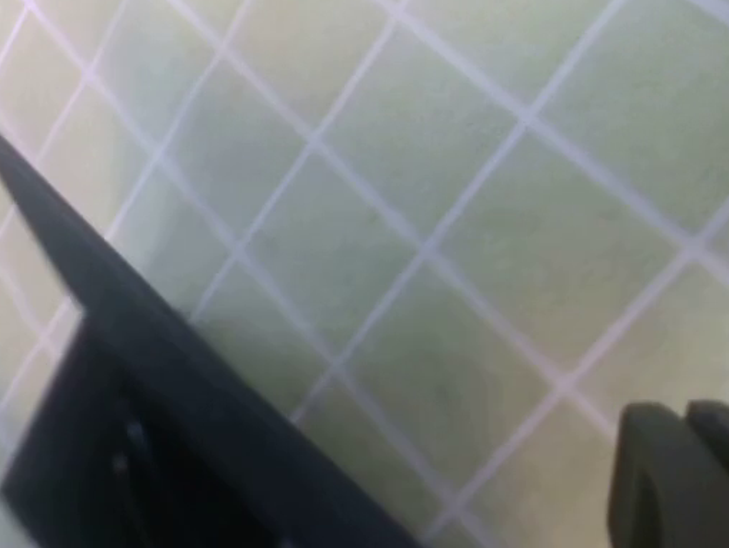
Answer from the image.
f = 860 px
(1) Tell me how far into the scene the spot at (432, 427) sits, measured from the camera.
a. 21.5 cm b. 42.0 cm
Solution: a. 21.5 cm
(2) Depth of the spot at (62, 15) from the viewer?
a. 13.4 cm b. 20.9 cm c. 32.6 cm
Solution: c. 32.6 cm
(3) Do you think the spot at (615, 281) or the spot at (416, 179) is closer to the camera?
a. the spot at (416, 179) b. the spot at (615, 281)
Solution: b. the spot at (615, 281)
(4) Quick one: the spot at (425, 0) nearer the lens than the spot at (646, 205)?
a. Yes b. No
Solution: b. No
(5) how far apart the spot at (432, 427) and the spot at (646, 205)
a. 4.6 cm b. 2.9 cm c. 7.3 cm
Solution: c. 7.3 cm
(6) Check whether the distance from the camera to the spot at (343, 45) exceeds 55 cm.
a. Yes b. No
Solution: b. No
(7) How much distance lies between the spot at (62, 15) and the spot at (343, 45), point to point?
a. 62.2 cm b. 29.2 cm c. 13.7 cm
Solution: c. 13.7 cm
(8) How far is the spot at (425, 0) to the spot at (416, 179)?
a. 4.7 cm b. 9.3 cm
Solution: a. 4.7 cm
